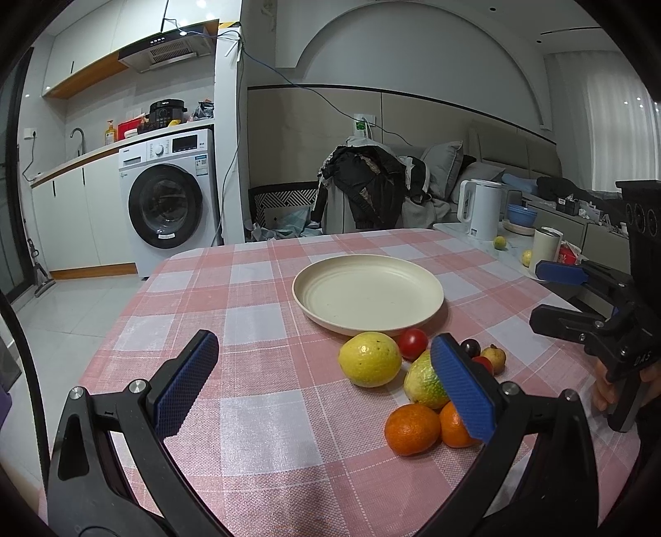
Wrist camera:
Query: Where along the depth axis is the white kettle seen at x=479, y=215, counting from the camera (inches)? Format: JSON
Result: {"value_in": 31.7}
Query: Pick the nearer of the green-yellow citrus seen at x=424, y=382 and the washing machine seen at x=169, y=202. Format: JSON
Result: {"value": "green-yellow citrus"}
Query: How far is the yellow lemon seen at x=369, y=359 to the white kettle seen at x=479, y=215 (inches)? Format: JSON
Result: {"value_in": 33.9}
Query: So how far away from us is the table seen at x=255, y=413 in this picture (inches)? Format: JSON
Result: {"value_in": 6.8}
Query: Report the depth value at the empty cream plate seen at x=367, y=293. I need it in inches. Format: JSON
Result: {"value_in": 13.6}
Query: What's the distance to the spot at pixel x=191, y=219 from the camera position (inches)? Format: JSON
Result: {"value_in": 47.4}
Query: How much distance lies between the empty cream plate seen at x=367, y=293 and the table seen at x=255, y=413, point to point (inches)? Format: JSON
Result: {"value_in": 8.7}
Query: Report the depth value at the spot at pixel x=391, y=272. I need it in inches. Format: JSON
Result: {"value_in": 15.3}
